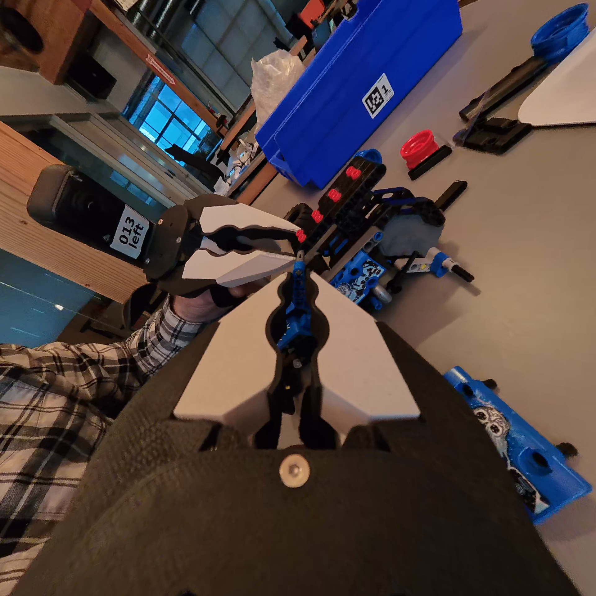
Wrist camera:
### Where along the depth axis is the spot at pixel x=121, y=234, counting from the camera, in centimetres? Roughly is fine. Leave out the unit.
21

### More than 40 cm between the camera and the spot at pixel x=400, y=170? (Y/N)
N.

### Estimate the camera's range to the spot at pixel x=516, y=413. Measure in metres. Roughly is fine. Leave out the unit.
0.11

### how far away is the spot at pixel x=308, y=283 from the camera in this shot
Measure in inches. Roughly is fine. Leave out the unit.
5

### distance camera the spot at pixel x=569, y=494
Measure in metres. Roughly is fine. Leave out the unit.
0.09

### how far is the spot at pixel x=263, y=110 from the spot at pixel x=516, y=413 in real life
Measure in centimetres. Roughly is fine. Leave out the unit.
89

